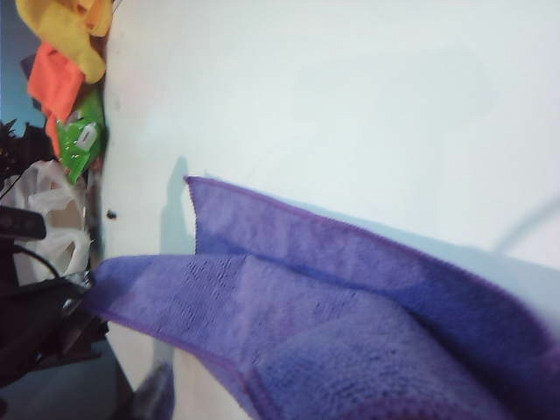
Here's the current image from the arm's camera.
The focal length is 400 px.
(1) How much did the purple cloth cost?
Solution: The photo can't show what the cloth cost, so I can't tell.
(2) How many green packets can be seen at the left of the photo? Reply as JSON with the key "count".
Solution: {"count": 1}
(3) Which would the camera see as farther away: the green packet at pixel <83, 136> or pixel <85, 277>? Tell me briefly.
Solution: The green packet at pixel <83, 136>.
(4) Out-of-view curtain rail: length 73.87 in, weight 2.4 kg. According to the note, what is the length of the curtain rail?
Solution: 73.87 in
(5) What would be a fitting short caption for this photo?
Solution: Purple cloth on a white surface
